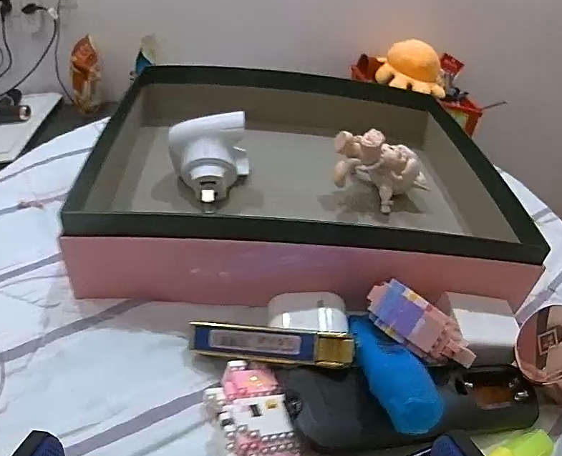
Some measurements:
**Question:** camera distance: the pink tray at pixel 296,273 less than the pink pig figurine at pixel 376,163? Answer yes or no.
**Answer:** Yes.

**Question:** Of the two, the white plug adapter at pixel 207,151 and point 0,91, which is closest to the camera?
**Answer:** The white plug adapter at pixel 207,151.

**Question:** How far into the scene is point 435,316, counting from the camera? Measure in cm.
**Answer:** ~19.3 cm.

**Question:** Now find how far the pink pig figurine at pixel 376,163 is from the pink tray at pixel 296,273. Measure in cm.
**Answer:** ~12.6 cm.

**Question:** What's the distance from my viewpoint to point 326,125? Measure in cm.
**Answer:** ~41.8 cm.

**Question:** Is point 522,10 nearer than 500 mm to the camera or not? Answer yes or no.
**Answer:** No.

